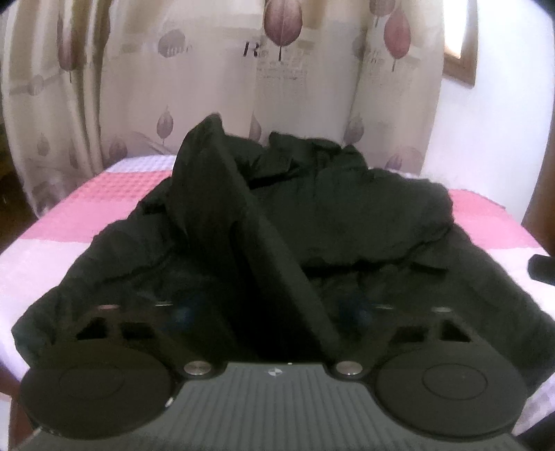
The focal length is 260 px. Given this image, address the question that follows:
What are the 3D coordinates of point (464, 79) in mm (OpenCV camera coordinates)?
(506, -425, 479)

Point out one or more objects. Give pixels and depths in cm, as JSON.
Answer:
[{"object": "large black puffy jacket", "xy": [347, 215], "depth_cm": 35.8}]

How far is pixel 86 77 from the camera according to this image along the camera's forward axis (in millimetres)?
455

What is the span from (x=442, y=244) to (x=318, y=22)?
51.8 cm

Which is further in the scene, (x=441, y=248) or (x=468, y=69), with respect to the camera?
(x=468, y=69)

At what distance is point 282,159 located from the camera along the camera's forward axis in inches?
19.53

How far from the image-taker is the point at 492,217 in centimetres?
52.7

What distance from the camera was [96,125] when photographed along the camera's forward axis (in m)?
0.545

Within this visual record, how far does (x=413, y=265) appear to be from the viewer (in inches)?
12.11

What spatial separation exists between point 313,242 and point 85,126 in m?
0.700

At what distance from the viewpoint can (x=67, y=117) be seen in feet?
1.675

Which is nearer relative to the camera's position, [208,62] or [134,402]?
[134,402]

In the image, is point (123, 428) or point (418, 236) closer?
point (123, 428)

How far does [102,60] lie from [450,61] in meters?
0.900

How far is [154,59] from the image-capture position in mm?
496

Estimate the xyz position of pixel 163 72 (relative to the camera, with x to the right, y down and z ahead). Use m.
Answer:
(-0.291, -0.417, 0.525)

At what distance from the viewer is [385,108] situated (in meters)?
0.544

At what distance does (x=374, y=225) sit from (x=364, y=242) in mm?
44
